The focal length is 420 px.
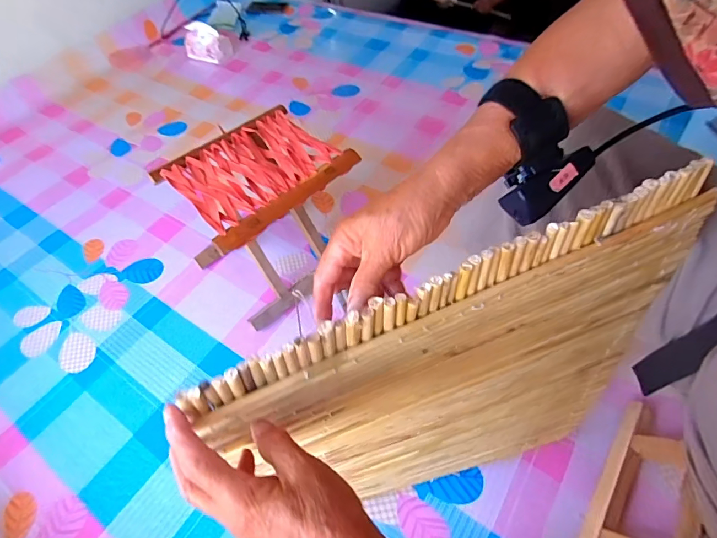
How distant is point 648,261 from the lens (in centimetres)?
38.3

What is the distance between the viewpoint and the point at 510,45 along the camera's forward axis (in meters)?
1.26

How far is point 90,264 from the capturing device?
878 mm

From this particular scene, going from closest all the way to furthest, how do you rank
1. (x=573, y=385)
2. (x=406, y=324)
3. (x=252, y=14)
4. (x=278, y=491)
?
1. (x=278, y=491)
2. (x=406, y=324)
3. (x=573, y=385)
4. (x=252, y=14)

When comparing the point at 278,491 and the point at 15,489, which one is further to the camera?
the point at 15,489

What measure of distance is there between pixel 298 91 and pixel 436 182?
1096mm

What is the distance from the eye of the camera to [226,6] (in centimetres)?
146.8

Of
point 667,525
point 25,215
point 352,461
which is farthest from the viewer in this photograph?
point 25,215

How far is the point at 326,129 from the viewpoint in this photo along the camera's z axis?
114.0cm

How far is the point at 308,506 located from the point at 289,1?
5.516 feet

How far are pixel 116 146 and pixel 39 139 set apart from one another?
0.22 m

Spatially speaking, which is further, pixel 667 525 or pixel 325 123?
pixel 325 123

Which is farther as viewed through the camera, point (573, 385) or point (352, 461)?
point (573, 385)

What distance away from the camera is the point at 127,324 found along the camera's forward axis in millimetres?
792

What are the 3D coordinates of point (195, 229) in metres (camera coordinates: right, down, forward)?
(-0.377, -0.090, 0.941)

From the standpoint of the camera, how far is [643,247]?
14.35 inches

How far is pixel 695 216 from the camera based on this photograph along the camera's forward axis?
0.37m

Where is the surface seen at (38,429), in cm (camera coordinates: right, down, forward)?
(-54.1, 27.1, 66.8)

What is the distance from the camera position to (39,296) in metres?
0.82

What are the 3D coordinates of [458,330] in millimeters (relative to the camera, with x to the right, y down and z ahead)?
(76, 48, 336)

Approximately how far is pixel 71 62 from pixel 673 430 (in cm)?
177.9

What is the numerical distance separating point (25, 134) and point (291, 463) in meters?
1.36

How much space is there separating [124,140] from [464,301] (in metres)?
1.17
